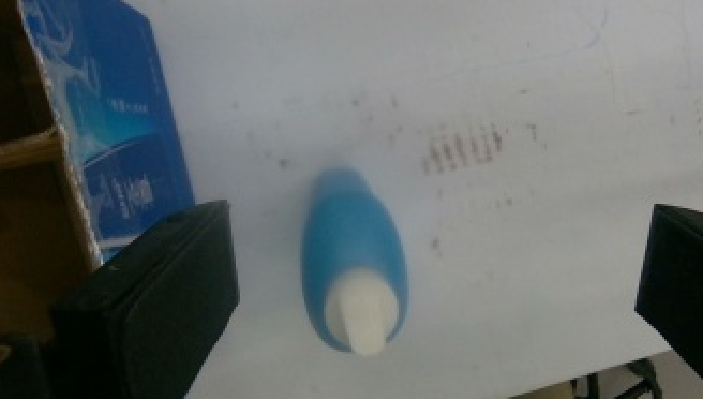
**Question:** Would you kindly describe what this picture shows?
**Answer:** A blue bottle with a white top is on a marked white surface between two dark gripper fingers, with an open blue cardboard box at the left edge.

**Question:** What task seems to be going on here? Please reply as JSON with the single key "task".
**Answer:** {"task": "The gripper seems to be positioned to pick up the blue bottle"}

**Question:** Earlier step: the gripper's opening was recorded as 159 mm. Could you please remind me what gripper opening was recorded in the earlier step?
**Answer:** The recorded gripper opening was 159 mm.

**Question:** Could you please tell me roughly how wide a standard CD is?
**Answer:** A standard CD is about 12 centimetres in diameter.

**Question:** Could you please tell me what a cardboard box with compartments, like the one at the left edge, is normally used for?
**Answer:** Holding and separating items

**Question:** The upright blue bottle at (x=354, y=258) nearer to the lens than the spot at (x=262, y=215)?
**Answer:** Yes

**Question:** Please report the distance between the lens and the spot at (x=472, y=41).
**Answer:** Around 379 millimeters

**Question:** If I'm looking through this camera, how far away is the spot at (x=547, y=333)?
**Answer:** Around 423 millimeters

